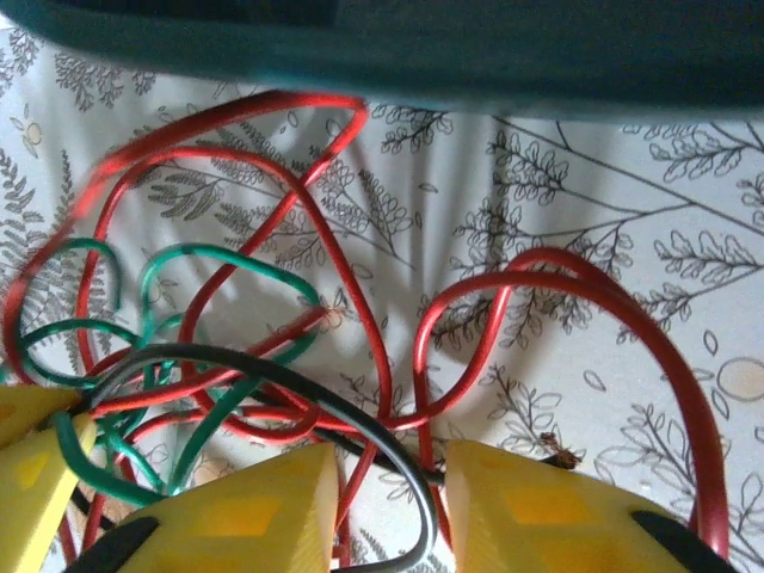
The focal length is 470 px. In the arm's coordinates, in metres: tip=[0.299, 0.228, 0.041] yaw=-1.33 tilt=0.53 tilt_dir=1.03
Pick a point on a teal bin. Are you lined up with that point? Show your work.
Teal bin: at (375, 60)
Spot straight below the gripper: (406, 446)
Error right in the picture ≈ 0.016 m (measured in the arm's xy plane; from this camera angle, the point appears left of the landing spot)
Error up in the picture ≈ 0.061 m
Picture right, in the arm's axes = (cos(yaw), sin(yaw)) = (cos(-1.33), sin(-1.33)) = (0.238, -0.971)
Picture up, in the arm's axes = (-sin(yaw), cos(yaw)) = (0.971, 0.238)
Move = error right × picture right + error up × picture up = 0.016 × (0.238, -0.971) + 0.061 × (0.971, 0.238) = (0.063, -0.001) m
Target = tip + move = (0.299, 0.228) + (0.063, -0.001) = (0.362, 0.227) m
Distance to move = √(0.063² + (-0.001)²) = 0.063 m
Lined up (within 0.02 m)? 0.063 ≥ 0.02, so no
